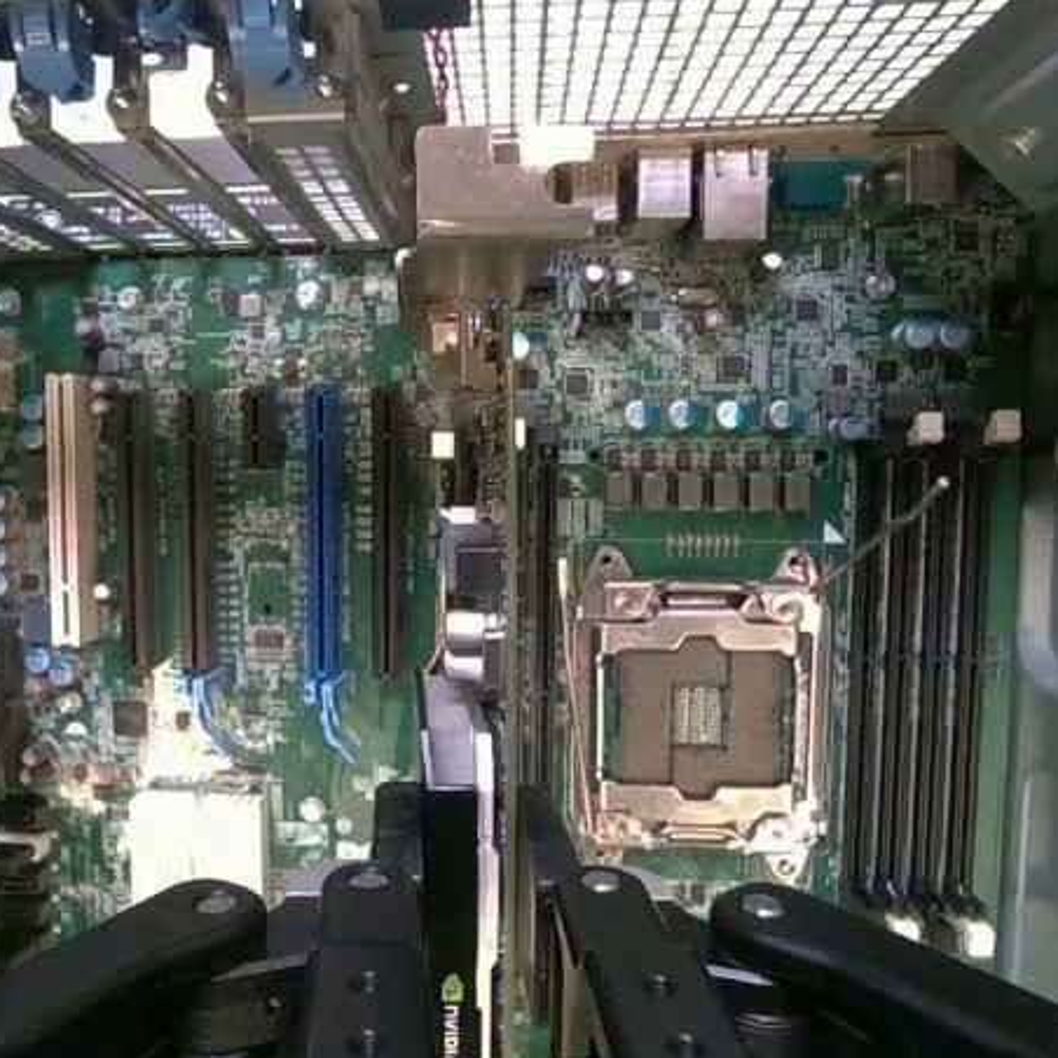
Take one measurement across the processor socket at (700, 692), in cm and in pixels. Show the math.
Real size ≈ 8.0 cm
Endpoints: (698, 845), (702, 582)
Size in the image = √((702 − 698)² + (845 − 582)²) = 263 px
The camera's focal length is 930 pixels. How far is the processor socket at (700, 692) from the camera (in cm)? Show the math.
Depth = focal length × real size / size in the image = 930 × 8.0 / 263 = 28.3 cm
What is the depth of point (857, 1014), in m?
0.097
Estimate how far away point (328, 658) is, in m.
0.286
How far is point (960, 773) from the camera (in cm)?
27.1
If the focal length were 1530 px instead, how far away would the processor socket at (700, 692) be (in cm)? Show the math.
Depth = focal length × real size / size in the image = 1530 × 8.0 / 263 = 46.5 cm
